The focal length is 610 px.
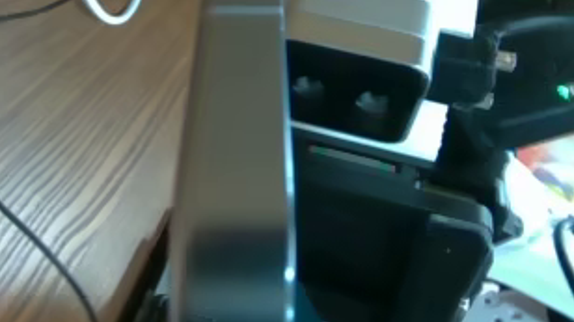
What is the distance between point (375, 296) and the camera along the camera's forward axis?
213 millimetres

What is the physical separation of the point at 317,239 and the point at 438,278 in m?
0.039

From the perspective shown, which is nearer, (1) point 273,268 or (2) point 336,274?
(1) point 273,268

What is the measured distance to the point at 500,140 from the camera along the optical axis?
0.853 ft

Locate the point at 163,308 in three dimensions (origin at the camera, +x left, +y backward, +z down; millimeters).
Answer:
(114, -562, 133)

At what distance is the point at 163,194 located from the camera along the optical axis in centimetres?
66.0

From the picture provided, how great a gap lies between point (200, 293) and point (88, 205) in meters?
0.499

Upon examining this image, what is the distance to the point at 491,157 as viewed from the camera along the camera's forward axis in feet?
0.882

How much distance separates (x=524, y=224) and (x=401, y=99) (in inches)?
8.27

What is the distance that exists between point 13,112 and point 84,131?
0.090 m

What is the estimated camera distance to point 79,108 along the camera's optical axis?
523 millimetres

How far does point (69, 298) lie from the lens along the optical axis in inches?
19.52

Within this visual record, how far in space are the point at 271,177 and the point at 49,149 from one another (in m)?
0.460

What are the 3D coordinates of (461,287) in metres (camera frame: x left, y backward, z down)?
(-0.048, -0.177, 0.035)

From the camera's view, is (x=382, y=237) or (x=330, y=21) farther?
(x=382, y=237)

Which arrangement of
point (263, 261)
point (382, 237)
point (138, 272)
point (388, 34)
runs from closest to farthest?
1. point (263, 261)
2. point (388, 34)
3. point (382, 237)
4. point (138, 272)

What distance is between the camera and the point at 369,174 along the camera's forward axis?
7.32 inches

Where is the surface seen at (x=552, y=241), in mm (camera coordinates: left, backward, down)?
(-148, -354, 44)

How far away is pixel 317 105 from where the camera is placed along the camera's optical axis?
17.3 cm

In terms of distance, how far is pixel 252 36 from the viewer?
76 mm

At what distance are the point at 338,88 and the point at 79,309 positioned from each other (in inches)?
16.29

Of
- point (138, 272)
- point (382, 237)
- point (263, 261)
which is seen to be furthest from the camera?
point (138, 272)
